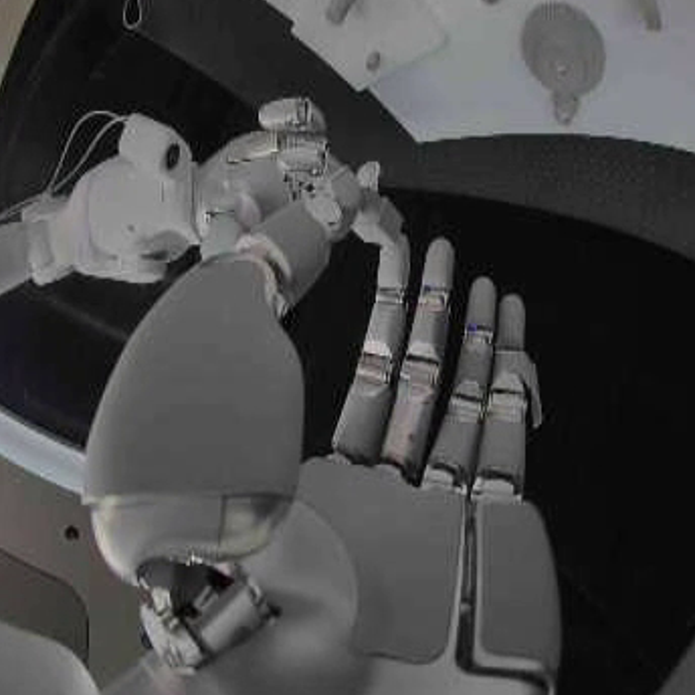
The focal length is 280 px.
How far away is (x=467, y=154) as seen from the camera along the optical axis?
1.077ft

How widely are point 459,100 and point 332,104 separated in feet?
0.82

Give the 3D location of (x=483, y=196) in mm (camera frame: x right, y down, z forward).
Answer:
(234, -194, 401)

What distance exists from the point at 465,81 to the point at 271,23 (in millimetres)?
259

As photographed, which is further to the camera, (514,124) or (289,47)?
(289,47)

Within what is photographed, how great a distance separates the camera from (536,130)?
195 mm

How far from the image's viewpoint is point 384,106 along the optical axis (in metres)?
0.33

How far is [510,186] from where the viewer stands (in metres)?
0.33

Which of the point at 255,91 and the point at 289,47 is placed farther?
the point at 255,91

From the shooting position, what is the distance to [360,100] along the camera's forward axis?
34.4cm

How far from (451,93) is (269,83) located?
36.1cm

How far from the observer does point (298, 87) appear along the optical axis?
15.01 inches

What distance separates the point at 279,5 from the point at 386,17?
0.459 feet

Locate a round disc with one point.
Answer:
(558, 43)

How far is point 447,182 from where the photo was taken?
0.44m

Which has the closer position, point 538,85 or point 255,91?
point 538,85

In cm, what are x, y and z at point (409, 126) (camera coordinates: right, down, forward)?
(9.2, -24.4, 32.7)

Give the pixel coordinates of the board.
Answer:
[659, 83]

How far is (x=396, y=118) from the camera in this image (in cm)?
34.1
